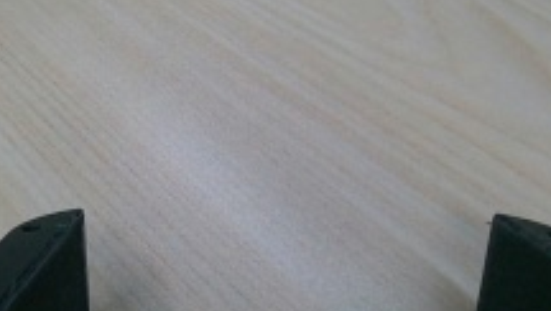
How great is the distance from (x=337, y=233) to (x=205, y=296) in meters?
0.030

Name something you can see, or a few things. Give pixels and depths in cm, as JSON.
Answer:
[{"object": "wooden table", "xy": [264, 52], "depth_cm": 14.2}]

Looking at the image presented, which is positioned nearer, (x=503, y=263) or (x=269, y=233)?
(x=503, y=263)

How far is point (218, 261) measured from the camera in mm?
108

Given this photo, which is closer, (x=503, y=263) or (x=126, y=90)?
(x=503, y=263)

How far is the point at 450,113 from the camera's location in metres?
0.135

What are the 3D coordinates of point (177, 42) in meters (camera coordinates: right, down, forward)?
(-0.025, -0.029, 0.142)

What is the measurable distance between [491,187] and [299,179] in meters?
0.041

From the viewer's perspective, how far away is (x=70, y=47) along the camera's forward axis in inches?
5.44

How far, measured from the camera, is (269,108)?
13.2cm

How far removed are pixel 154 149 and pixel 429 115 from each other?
64mm

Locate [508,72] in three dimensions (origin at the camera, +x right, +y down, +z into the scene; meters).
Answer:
(0.057, -0.020, 0.144)

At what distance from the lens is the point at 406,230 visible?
11.6cm

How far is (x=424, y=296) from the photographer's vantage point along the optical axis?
0.353 feet

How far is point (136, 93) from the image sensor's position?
0.131 metres

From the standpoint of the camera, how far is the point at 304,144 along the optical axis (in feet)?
0.415

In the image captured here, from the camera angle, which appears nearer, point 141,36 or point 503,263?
point 503,263

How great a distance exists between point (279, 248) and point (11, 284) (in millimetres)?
58
